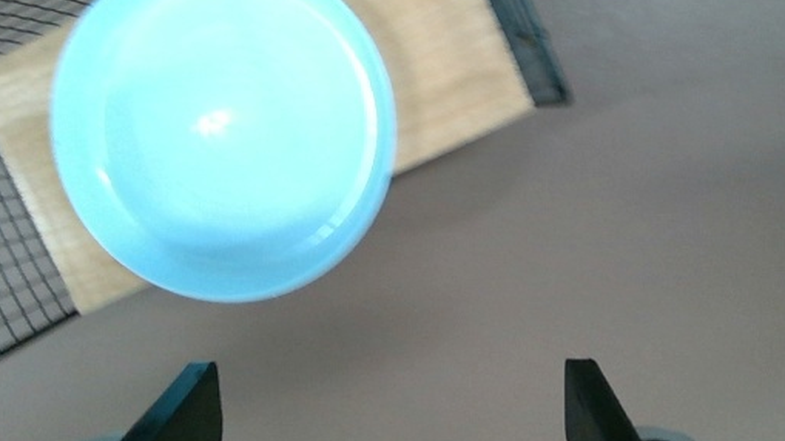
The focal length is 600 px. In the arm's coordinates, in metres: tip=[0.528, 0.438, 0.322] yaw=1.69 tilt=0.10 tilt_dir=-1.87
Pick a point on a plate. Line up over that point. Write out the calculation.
Plate: at (224, 136)
Going straight down, the gripper lands at: (453, 197)
Offset right in the image ≈ -0.117 m
Offset up in the image ≈ 0.059 m
Image right, in the arm's axes = (cos(yaw), sin(yaw)) = (cos(1.69), sin(1.69)) = (-0.119, 0.993)
Image up, in the arm's axes = (-sin(yaw), cos(yaw)) = (-0.993, -0.119)
Move = offset right · image right + offset up · image up = -0.117 · (-0.119, 0.993) + 0.059 · (-0.993, -0.119) = (-0.045, -0.123) m
New position = tip + move = (0.528, 0.438) + (-0.045, -0.123) = (0.483, 0.315) m
Distance to move = √((-0.045)² + (-0.123)²) = 0.131 m
Lined up already (within 0.02 m)? 0.131 ≥ 0.02, so no
